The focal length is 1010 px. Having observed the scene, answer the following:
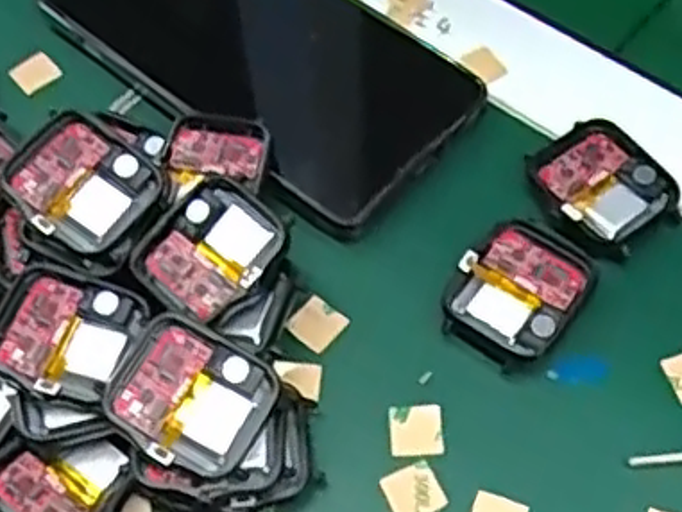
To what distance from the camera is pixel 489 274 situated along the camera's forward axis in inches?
12.55

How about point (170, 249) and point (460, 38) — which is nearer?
point (170, 249)

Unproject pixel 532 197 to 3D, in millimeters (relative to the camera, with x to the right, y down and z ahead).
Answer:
(65, -20, 340)

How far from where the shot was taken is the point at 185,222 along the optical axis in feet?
1.020

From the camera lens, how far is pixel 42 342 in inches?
11.60

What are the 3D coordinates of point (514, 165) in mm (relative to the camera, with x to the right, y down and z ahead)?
(59, -31, 344)

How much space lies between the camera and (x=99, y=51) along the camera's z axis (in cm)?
37.7

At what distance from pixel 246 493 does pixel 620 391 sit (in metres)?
0.116

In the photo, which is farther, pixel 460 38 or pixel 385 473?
pixel 460 38

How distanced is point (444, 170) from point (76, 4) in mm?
154

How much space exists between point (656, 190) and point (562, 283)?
47 millimetres

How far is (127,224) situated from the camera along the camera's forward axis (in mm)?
309

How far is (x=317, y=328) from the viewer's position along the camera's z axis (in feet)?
1.054

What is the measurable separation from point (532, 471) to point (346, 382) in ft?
0.204

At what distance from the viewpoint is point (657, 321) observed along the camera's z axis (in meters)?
0.314

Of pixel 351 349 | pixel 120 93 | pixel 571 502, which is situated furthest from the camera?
pixel 120 93

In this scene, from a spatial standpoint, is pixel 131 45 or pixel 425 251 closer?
pixel 425 251

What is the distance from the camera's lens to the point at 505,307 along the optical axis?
1.031 feet

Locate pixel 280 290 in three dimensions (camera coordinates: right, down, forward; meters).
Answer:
(-0.019, 0.011, 0.306)

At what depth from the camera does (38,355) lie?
0.958ft

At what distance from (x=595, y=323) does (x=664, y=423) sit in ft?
0.120

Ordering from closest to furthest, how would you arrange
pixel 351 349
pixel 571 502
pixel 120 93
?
pixel 571 502
pixel 351 349
pixel 120 93
